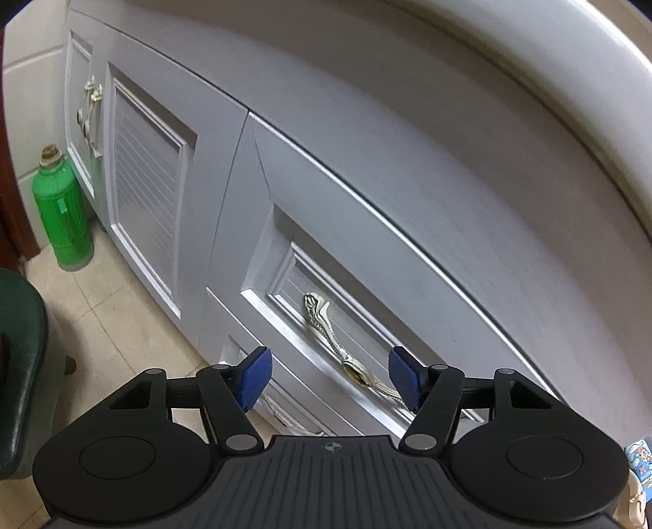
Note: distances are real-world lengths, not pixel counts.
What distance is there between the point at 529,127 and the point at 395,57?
6.2 centimetres

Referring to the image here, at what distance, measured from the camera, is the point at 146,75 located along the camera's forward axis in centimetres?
19.1

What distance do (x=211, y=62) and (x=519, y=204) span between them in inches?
7.75

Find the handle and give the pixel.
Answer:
(356, 372)

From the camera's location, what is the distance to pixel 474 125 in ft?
0.33

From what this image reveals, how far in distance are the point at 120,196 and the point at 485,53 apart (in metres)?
0.45

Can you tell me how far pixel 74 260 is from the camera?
21.99 inches

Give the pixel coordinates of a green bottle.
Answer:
(61, 219)

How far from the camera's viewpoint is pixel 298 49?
0.12m

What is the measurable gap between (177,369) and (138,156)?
1.665 feet

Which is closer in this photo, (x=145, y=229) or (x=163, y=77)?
(x=163, y=77)

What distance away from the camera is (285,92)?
5.49 inches

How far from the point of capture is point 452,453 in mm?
51

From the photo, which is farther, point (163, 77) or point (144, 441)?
point (163, 77)

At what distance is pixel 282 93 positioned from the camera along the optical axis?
14.1cm

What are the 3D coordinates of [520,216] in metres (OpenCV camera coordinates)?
(0.083, -0.028, 0.110)

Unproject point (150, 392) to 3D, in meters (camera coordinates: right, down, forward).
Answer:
(-0.050, 0.031, 0.070)

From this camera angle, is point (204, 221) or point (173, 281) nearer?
point (204, 221)

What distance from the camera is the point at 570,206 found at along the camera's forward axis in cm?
9.2
